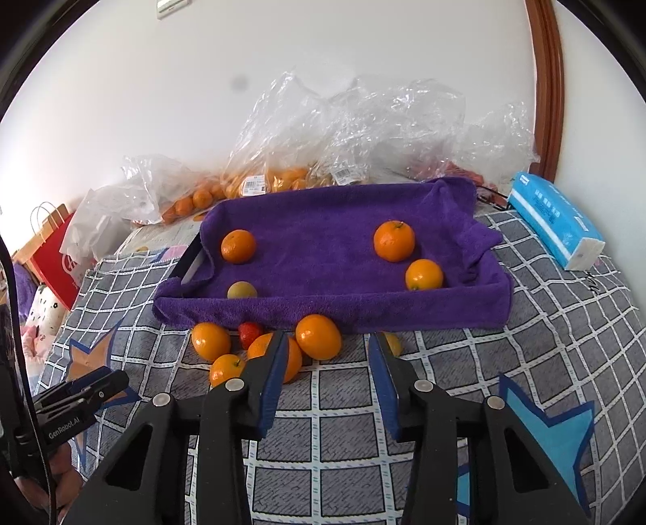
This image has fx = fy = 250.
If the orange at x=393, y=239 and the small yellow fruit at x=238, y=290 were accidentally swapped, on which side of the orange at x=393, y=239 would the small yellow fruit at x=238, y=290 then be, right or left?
Right
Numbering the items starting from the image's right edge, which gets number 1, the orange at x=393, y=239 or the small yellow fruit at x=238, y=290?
The orange
